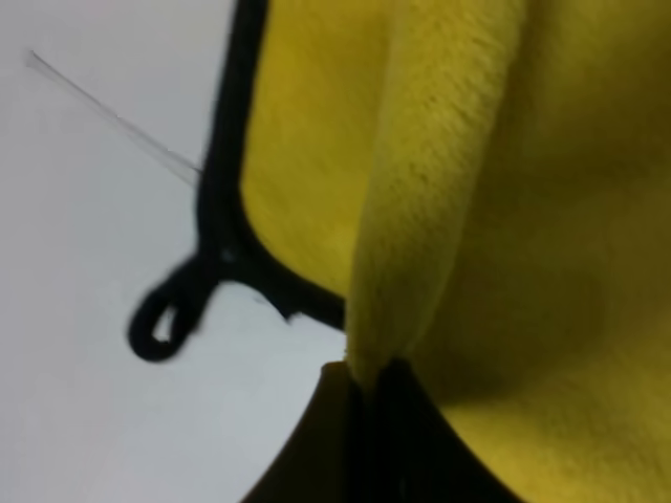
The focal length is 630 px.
Looking through the camera, pixel (x=27, y=430) is about 25.1 centimetres away.
Pixel (x=581, y=102) sits 13.6 centimetres from the camera.
The distance from the camera to pixel (x=160, y=255) is 22.4 centimetres.
The camera depth at pixel (x=325, y=95) is 16.6 centimetres.
Pixel (x=141, y=163) is at a depth of 22.4 centimetres.
